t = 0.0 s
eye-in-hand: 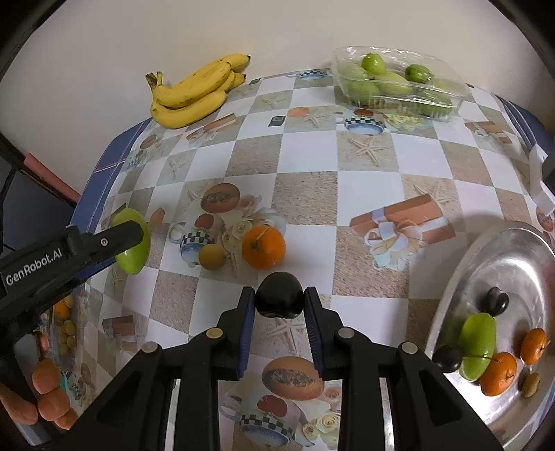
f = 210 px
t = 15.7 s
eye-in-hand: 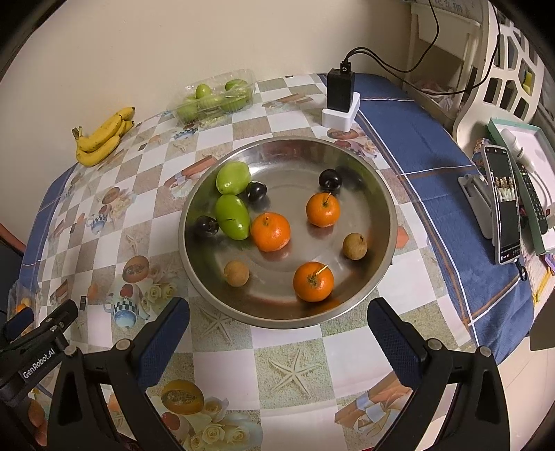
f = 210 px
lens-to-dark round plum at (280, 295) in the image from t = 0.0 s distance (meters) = 0.108
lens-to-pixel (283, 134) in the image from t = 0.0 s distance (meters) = 0.252
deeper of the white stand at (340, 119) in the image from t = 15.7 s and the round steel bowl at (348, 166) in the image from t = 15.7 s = white stand
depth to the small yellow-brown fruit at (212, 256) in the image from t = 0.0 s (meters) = 0.191
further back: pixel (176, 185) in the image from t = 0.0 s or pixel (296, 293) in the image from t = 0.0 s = pixel (176, 185) in the image from t = 0.0 s
